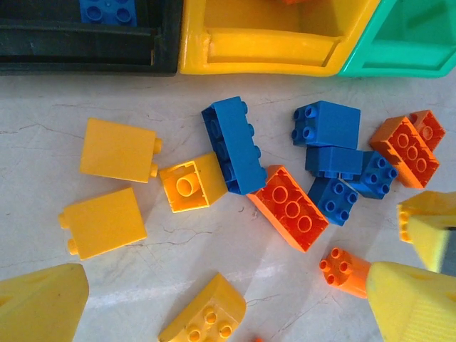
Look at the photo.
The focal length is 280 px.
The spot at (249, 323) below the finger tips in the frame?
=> Yes.
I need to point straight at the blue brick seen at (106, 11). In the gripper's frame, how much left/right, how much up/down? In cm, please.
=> The alignment correction needed for the blue brick seen at (106, 11) in the end effector's frame is 7.1 centimetres to the left and 8.6 centimetres up.
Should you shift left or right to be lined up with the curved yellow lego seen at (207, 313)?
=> I'd say left.
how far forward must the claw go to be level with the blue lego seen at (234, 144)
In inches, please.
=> 4.2 inches ahead.
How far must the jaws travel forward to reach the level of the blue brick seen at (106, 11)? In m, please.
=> About 0.123 metres along the axis.
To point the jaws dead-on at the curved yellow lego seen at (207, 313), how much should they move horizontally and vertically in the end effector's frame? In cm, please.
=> It's 1.2 centimetres to the left and 9.8 centimetres down in the gripper's frame.
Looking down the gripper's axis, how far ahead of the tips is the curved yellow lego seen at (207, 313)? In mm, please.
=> It's 60 millimetres.
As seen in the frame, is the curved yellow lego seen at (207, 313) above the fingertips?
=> No.
